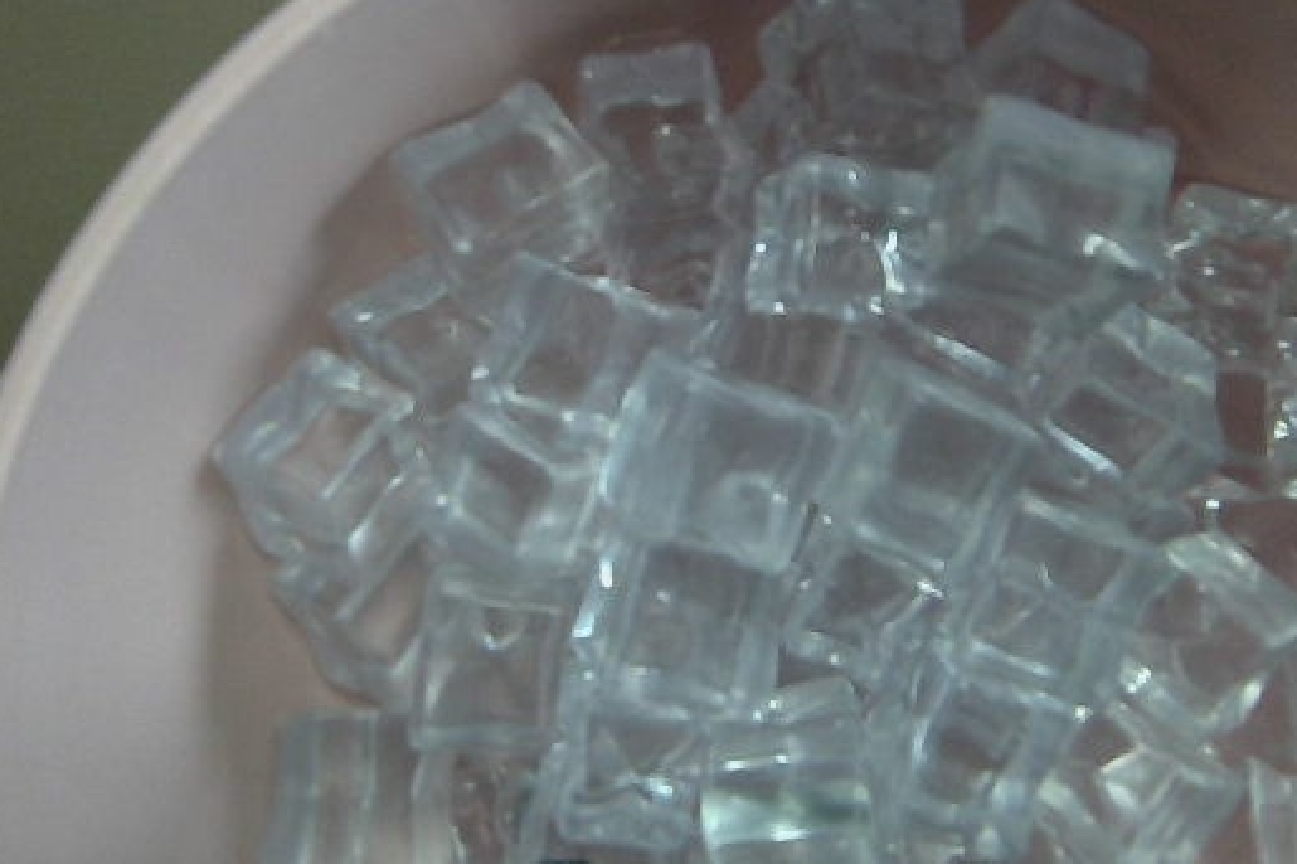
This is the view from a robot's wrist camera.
Range to the ice located at x=716, y=462? I need it in inches.
~6 inches
How much jaw opening does the ice located at x=716, y=462 require? I need it in inches.
~1 inch
